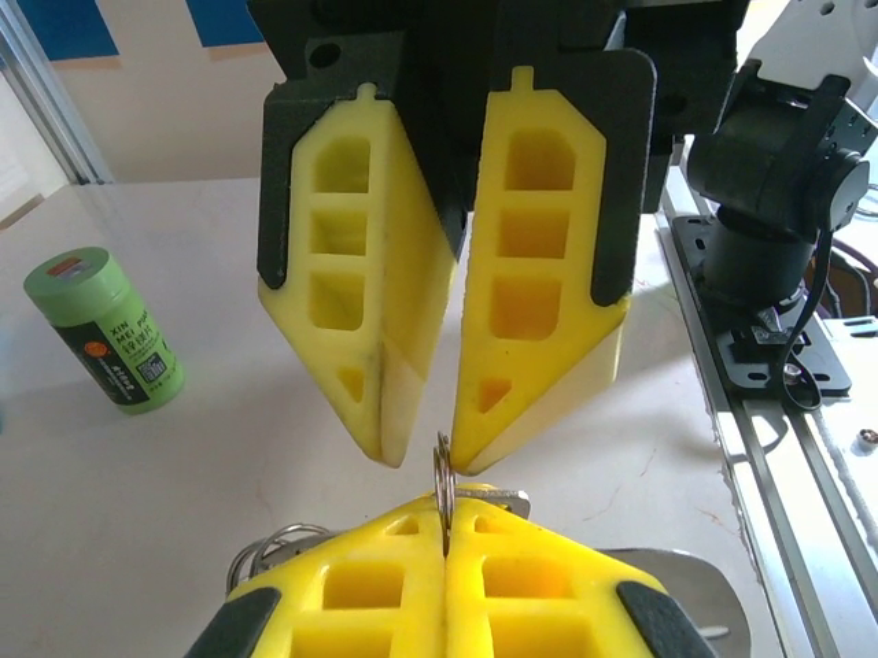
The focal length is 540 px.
Operator: Give the depth of the upright green cylinder relative to the camera. Reply in plain English.
Robot: The upright green cylinder sits 12.8 inches from the camera.
Operator: The upright green cylinder width? Reply in plain English.
Robot: A grasp on the upright green cylinder requires a jaw opening of about 2.0 inches.
Operator: Figure out the length of the upright green cylinder. Reply in plain English.
Robot: Based on the photo, the length of the upright green cylinder is estimated at 4.6 inches.
